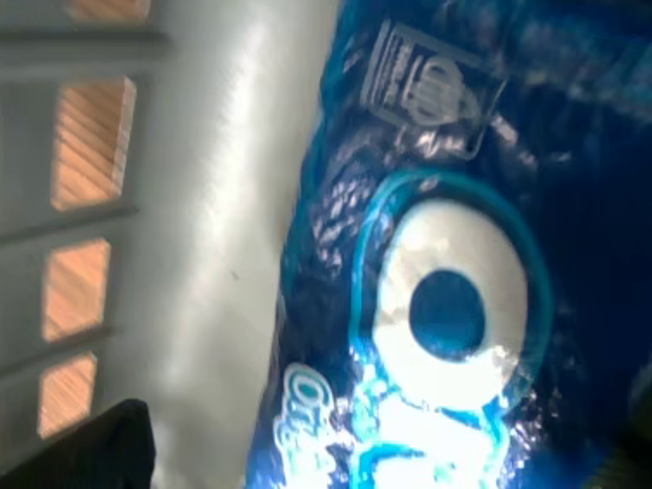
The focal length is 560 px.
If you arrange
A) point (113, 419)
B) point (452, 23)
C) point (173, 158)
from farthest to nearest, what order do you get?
point (173, 158), point (113, 419), point (452, 23)

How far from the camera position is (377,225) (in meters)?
0.068

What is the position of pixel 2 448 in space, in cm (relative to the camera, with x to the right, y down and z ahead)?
(-7.9, 5.0, 14.3)

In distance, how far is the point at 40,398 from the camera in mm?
143

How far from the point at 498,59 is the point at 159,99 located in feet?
0.234

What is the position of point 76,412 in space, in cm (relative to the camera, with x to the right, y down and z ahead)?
(-6.8, 4.6, 15.7)

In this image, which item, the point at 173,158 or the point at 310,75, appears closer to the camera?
the point at 310,75

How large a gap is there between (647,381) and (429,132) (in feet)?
0.124

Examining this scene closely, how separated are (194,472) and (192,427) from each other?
0.018 meters

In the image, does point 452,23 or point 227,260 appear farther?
point 227,260

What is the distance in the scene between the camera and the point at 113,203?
0.390 feet

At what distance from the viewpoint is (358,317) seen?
74 mm

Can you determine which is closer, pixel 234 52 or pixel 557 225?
pixel 557 225

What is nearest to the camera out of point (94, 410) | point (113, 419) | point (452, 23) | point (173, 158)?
point (452, 23)

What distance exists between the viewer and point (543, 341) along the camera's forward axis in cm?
6.4

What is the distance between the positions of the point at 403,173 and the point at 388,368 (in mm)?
27

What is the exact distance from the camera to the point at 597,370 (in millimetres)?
63

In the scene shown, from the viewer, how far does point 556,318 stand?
0.062m

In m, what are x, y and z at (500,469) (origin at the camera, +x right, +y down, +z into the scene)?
(0.023, 0.029, 0.073)

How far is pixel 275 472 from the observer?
3.73 inches

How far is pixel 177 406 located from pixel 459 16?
0.417 feet

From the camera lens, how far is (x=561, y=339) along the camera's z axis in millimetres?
63
